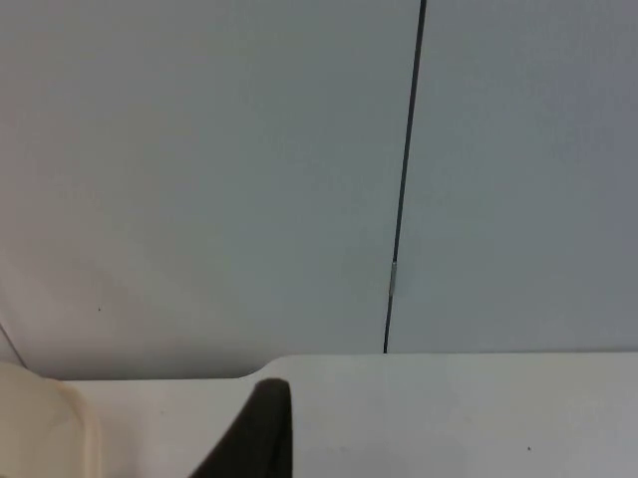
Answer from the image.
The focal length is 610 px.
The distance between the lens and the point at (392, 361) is 66.0 cm.
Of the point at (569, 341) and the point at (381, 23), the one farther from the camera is the point at (569, 341).
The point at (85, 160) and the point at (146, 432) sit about 28.3 cm from each other.
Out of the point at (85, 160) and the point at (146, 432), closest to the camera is the point at (85, 160).
